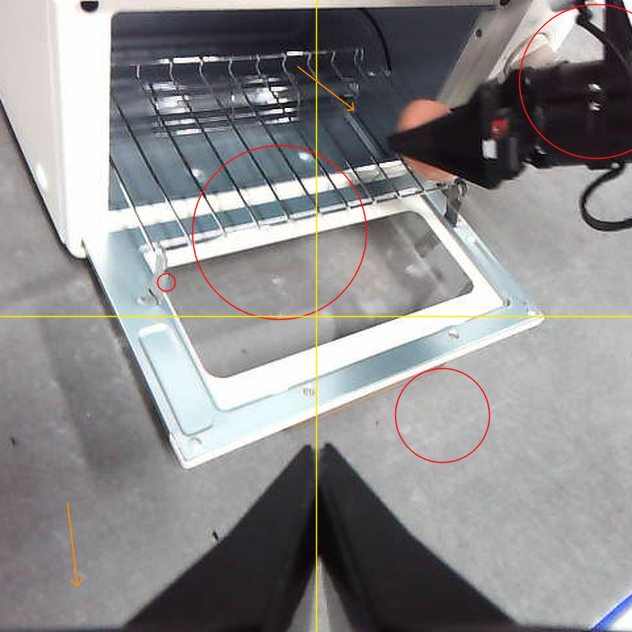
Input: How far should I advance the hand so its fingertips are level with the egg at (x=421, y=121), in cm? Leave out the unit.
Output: 32.2
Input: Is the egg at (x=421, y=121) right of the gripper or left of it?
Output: right
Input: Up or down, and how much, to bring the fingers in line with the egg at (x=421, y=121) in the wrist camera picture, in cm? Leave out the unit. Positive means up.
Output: 5.3
